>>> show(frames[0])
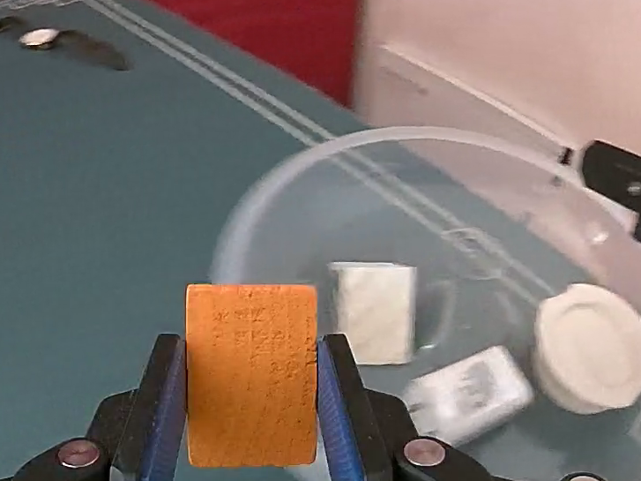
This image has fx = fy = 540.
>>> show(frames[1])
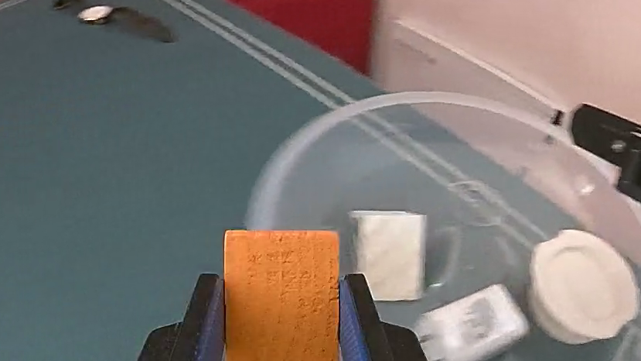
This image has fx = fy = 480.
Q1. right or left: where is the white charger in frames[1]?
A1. right

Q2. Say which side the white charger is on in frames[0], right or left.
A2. right

